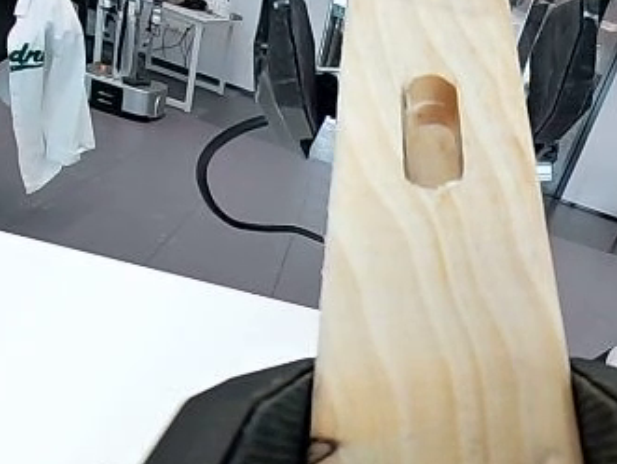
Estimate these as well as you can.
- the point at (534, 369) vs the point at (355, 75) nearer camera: The point at (534, 369)
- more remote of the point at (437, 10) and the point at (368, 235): The point at (437, 10)
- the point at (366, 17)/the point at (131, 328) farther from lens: The point at (131, 328)
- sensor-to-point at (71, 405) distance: 53 centimetres
